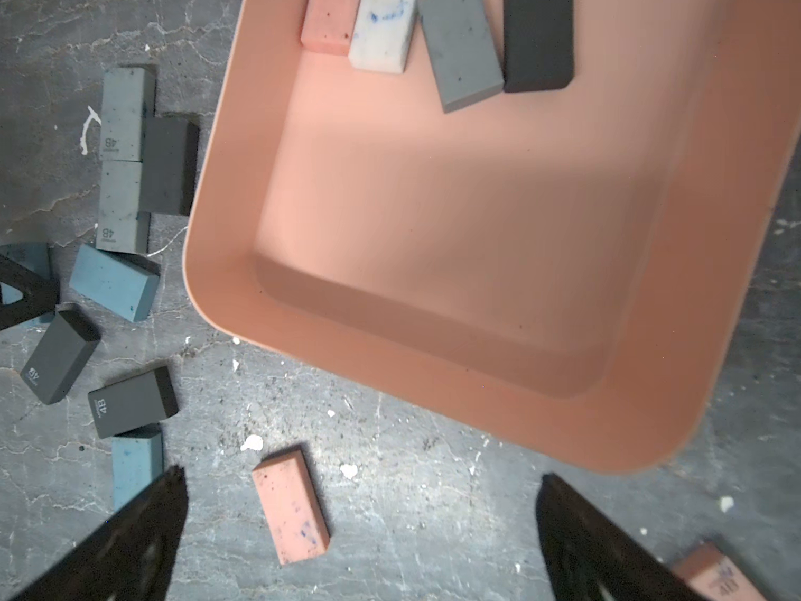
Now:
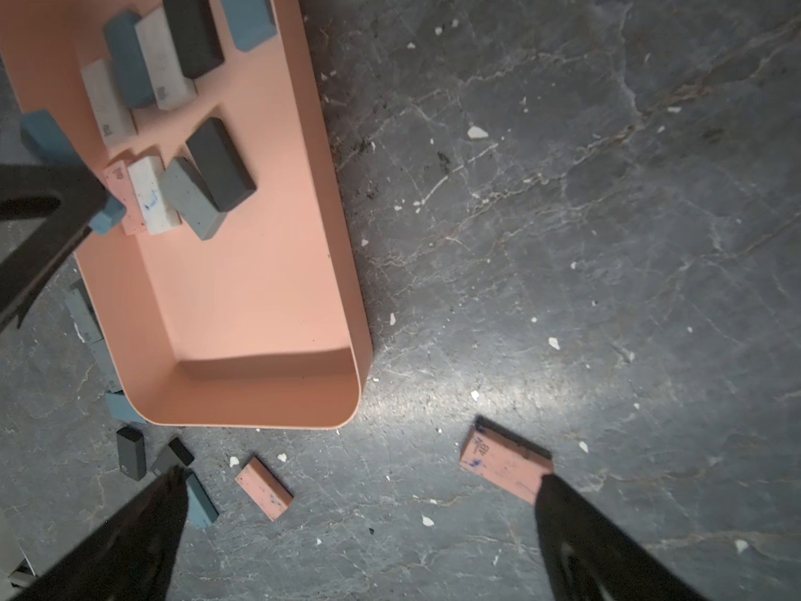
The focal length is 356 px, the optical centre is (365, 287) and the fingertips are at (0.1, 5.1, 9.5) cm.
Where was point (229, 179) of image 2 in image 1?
[548, 50]
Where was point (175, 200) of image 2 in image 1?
[436, 30]
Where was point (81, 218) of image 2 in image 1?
out of view
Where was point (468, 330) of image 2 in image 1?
[766, 413]
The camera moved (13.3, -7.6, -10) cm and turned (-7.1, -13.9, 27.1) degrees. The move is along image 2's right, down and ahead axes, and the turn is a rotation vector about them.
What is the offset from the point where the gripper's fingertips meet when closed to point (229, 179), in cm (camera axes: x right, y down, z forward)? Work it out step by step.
Same point in image 1: (548, 50)
Lens distortion: small
Corrected for the turn = (548, 50) rotated by (7.1, 13.9, -27.1) degrees = (517, -158)
Parallax in y = -158 - 179 = -337 px
Pixels from centre = -158 - 287 = -445 px
Depth = (focal length · move down - pixels from centre · move ahead) / parallax = (356 · (-7.6) - (-445) · (-10)) / (-337) = (-2705.6 - 4450) / (-337) = -7155.6 / (-337) = 21.2 cm
Right of the camera ≈ -8.1 cm
Down from the camera ≈ -5.9 cm
Offset = (right, down, depth) - fingertips = (-8.1, -5.9, 21.2) - (0.1, 5.1, 9.5) = (-8.2, -11.0, 11.7) cm
Would the fingertips close on that exact spot? no
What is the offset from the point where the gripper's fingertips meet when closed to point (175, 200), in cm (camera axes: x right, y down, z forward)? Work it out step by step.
Same point in image 1: (436, 30)
Lens distortion: small
Corrected for the turn = (436, 30) rotated by (7.1, 13.9, -27.1) degrees = (381, -82)
Parallax in y = -82 - 200 = -282 px
Pixels from centre = -82 - 287 = -369 px
Depth = (focal length · move down - pixels from centre · move ahead) / parallax = (356 · (-7.6) - (-369) · (-10)) / (-282) = (-2705.6 - 3690) / (-282) = -6395.6 / (-282) = 22.7 cm
Right of the camera ≈ -12.1 cm
Down from the camera ≈ -5.1 cm
Offset = (right, down, depth) - fingertips = (-12.1, -5.1, 22.7) - (0.1, 5.1, 9.5) = (-12.2, -10.2, 13.2) cm
Would the fingertips close on that exact spot? no
